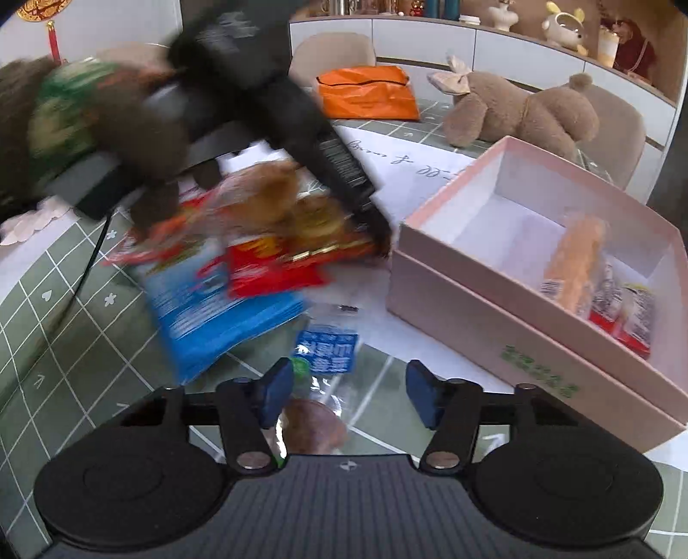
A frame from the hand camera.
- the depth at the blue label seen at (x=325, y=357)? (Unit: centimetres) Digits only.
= 17.6
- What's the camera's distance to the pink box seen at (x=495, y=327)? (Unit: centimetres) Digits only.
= 14.7
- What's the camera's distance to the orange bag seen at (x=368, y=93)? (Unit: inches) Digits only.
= 16.4
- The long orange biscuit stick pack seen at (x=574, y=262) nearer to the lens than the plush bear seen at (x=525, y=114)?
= Yes.
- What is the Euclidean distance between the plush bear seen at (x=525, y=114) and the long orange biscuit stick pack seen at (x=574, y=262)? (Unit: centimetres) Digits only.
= 27.5
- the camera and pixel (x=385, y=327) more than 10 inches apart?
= No.
